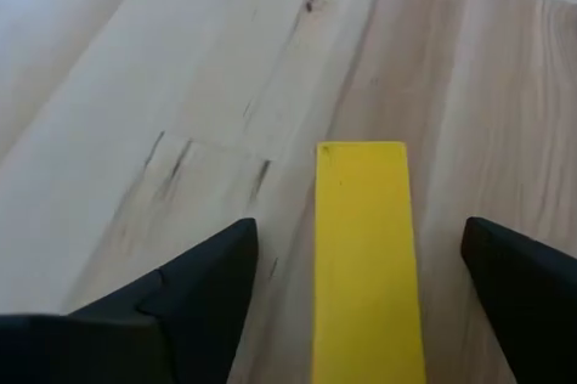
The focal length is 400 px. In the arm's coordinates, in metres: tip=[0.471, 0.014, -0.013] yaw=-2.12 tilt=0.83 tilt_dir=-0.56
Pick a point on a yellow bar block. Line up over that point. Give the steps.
Yellow bar block: at (365, 265)
Spot straight below the gripper: (362, 238)
Error right in the image ≈ -0.002 m
Error up in the image ≈ -0.013 m
Image right, in the arm's axes = (cos(yaw), sin(yaw)) = (cos(-2.12), sin(-2.12)) = (-0.522, -0.853)
Image up, in the arm's axes = (-sin(yaw), cos(yaw)) = (0.853, -0.522)
Move = error right × image right + error up × image up = -0.002 × (-0.522, -0.853) + (-0.013) × (0.853, -0.522) = (-0.010, 0.008) m
Goal = tip + move = (0.471, 0.014) + (-0.010, 0.008) = (0.461, 0.022) m
Distance to move = √((-0.010)² + 0.008²) = 0.013 m
Lined up already (within 0.02 m)? 0.013 < 0.02, so yes
